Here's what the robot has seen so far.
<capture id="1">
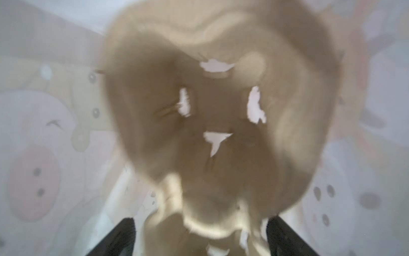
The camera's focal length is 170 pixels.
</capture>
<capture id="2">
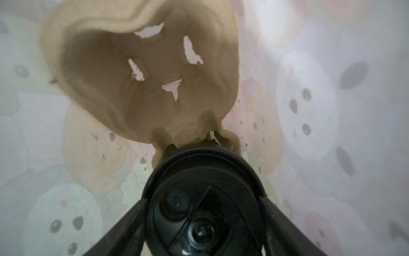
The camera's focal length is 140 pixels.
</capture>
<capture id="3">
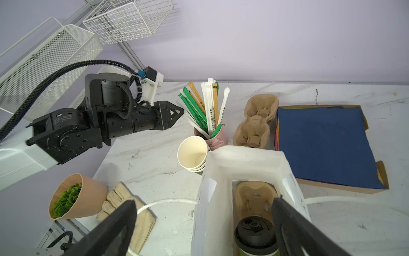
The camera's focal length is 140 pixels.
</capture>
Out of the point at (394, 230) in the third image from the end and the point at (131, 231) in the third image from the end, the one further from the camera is the point at (394, 230) in the third image from the end.
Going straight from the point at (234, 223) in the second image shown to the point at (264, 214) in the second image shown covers 19mm.
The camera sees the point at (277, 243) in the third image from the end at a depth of 86mm.
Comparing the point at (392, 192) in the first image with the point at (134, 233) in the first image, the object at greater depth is the point at (392, 192) in the first image.
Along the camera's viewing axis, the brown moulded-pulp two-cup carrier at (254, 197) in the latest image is 402mm out.
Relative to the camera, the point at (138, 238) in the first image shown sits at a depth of 213mm.
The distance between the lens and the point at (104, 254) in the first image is 66mm.
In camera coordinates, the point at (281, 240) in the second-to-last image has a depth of 71mm.
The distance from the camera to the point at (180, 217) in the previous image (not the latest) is 80mm.
